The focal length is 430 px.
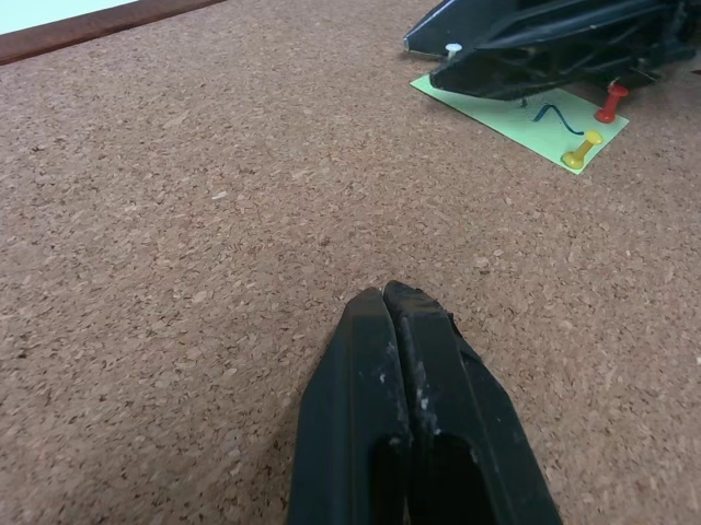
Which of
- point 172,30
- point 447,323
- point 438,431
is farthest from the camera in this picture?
point 172,30

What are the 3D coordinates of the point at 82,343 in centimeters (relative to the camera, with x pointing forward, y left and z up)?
(9.2, 5.8, -1.7)

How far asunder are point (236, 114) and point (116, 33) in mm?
79

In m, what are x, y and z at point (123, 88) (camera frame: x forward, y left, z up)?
(0.155, 0.082, 0.064)

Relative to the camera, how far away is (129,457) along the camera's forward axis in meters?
0.08

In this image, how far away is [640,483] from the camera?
86 mm

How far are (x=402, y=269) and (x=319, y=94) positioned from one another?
0.288 ft

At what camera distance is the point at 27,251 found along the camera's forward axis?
10.6 cm

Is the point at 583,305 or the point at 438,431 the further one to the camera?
the point at 583,305

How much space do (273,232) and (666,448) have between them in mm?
104

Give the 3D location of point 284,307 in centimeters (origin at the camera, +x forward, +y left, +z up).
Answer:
(10.3, 1.6, -1.0)

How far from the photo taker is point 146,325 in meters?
0.10

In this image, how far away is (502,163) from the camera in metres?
0.15

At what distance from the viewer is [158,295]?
0.333ft

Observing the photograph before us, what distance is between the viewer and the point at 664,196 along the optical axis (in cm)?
14.8

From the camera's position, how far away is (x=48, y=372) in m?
0.09

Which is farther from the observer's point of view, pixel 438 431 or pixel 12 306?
pixel 12 306

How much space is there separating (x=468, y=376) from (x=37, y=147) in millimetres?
140

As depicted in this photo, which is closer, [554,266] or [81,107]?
[554,266]

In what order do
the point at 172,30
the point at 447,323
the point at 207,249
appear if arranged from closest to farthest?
the point at 447,323
the point at 207,249
the point at 172,30

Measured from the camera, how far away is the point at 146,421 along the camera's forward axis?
0.274ft

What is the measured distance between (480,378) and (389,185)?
80 mm

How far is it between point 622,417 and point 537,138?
106 millimetres
